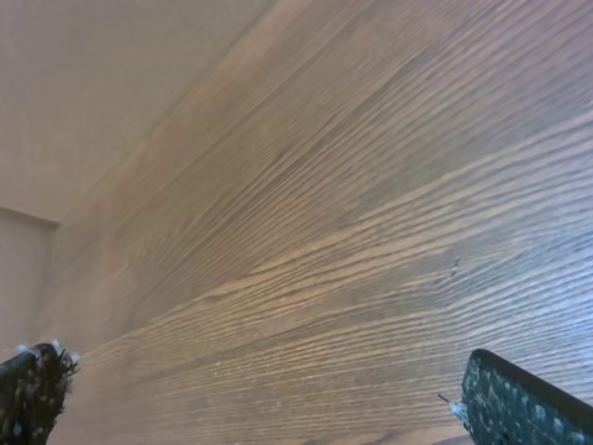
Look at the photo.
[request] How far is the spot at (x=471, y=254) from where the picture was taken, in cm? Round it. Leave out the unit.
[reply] 28
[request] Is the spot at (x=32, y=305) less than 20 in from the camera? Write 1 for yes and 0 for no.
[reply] 0
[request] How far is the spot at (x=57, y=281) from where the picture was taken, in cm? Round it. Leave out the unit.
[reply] 89
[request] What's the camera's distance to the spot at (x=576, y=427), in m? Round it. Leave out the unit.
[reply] 0.06
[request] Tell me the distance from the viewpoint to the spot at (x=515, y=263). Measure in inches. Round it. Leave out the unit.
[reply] 10
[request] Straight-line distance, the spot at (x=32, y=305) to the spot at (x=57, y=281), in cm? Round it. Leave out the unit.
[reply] 11
